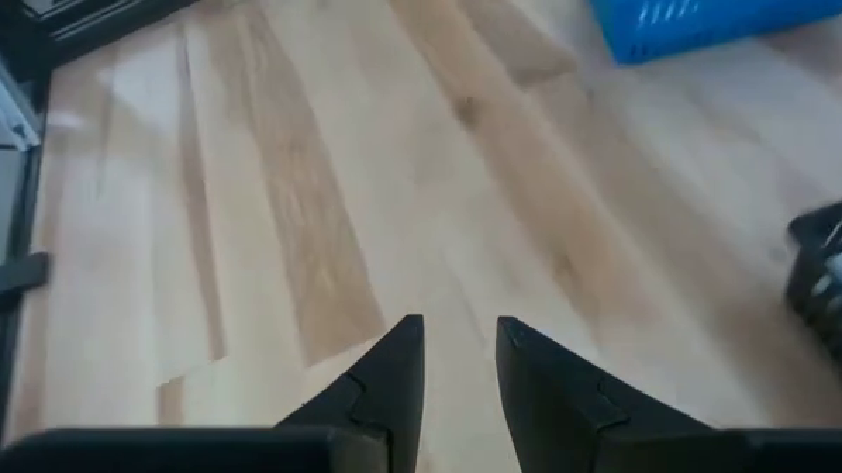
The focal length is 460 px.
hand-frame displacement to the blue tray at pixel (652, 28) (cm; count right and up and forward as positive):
11.9, 8.6, 18.8
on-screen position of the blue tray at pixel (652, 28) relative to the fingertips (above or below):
above
